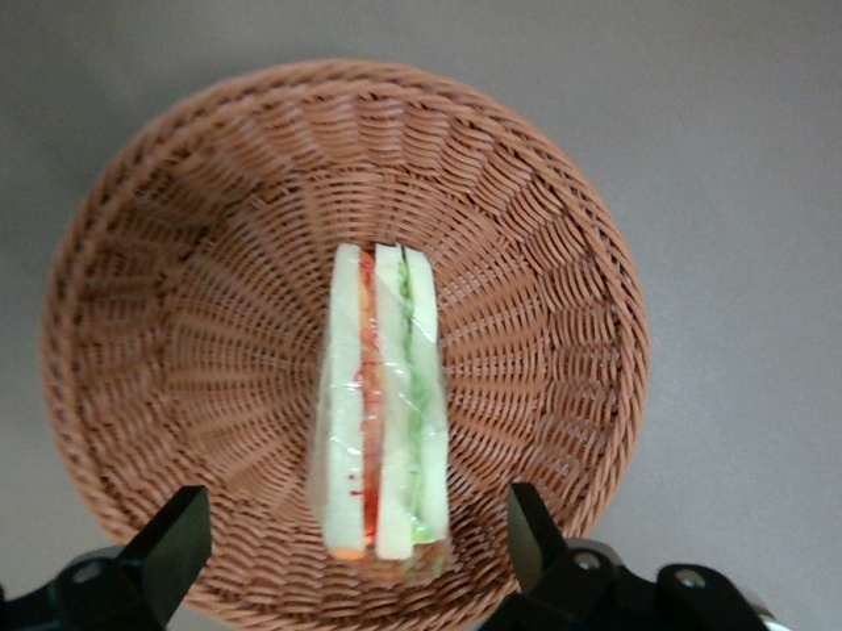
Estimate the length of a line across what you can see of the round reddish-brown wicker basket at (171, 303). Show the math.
True size ≈ 28.8 cm
Edges: (42, 345), (649, 345)
Size in the image = 649 - 42 = 607 px
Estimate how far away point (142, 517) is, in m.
0.26
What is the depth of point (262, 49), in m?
0.27
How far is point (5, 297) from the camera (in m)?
0.29
